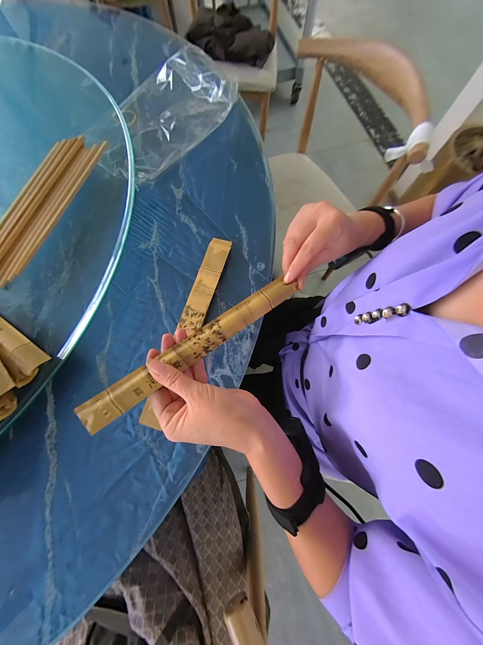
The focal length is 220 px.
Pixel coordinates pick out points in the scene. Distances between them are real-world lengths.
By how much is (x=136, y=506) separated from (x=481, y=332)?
36.1cm

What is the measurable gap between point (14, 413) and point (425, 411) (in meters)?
0.406

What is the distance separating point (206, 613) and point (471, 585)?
0.452 meters

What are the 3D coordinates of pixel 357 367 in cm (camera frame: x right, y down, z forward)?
(11.3, 4.4, 21.5)

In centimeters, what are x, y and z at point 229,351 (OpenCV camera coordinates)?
(-1.6, 4.1, 30.6)

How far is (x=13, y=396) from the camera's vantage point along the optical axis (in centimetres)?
25.4

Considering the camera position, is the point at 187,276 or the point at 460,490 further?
the point at 187,276

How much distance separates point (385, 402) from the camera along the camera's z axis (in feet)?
0.587

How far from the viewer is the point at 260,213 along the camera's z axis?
0.371 metres

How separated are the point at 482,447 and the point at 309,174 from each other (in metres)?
0.875

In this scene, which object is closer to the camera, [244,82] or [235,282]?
[235,282]

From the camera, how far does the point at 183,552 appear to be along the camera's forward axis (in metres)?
0.413

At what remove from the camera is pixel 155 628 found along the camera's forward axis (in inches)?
13.68

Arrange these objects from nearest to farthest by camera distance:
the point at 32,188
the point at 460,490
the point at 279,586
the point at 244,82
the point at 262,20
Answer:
the point at 460,490 → the point at 32,188 → the point at 279,586 → the point at 244,82 → the point at 262,20

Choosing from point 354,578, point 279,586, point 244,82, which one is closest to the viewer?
point 354,578

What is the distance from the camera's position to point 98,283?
299mm

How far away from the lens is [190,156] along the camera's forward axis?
40.2cm

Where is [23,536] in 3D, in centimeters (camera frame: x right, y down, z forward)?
(-24.6, 24.2, 25.0)

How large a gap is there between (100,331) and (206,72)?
0.476 metres

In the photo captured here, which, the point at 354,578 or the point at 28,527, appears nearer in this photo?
the point at 354,578

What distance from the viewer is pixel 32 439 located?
281 mm

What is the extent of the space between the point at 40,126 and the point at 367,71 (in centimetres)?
77.6

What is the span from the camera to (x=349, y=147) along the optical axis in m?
1.348
